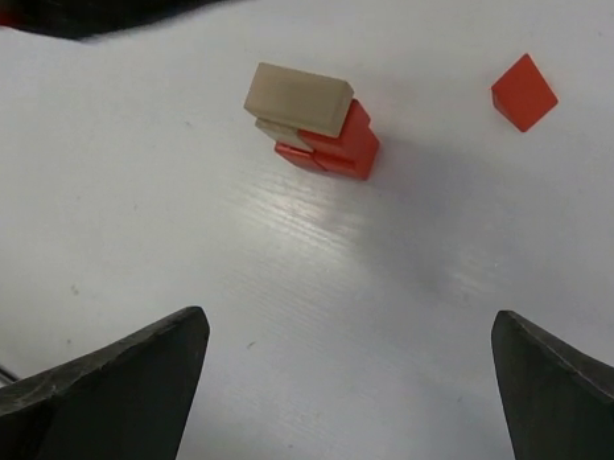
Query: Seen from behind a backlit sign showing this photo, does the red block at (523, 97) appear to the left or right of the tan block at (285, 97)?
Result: left
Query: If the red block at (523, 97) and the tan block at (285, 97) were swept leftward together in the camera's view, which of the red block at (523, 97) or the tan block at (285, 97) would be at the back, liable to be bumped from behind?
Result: the red block
